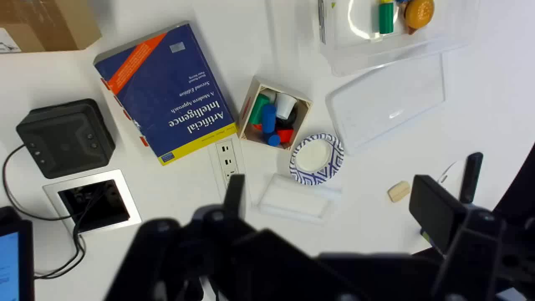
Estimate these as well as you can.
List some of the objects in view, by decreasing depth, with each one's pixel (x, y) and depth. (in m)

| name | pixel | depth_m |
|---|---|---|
| wooden block | [397, 192] | 0.973 |
| patterned paper bowl | [317, 158] | 0.826 |
| clear plastic lid | [377, 102] | 0.796 |
| clear plastic container | [351, 42] | 0.702 |
| blue cylinder | [272, 139] | 0.691 |
| cardboard box | [247, 131] | 0.689 |
| white plastic cup | [284, 103] | 0.651 |
| blue cylinder | [268, 111] | 0.626 |
| blue textbook | [163, 82] | 0.589 |
| black square device | [73, 137] | 0.570 |
| cardboard box | [26, 26] | 0.430 |

